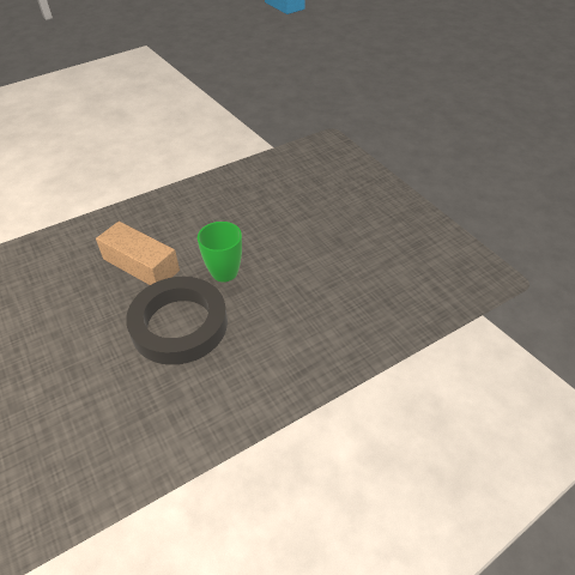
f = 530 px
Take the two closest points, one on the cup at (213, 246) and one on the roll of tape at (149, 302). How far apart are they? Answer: 18 millimetres
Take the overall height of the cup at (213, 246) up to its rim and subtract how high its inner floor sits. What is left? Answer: 61 millimetres
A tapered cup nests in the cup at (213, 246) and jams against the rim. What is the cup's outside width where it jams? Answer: 50 millimetres
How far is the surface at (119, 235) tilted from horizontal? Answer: 0 deg
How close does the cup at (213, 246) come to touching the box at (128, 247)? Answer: 34 millimetres
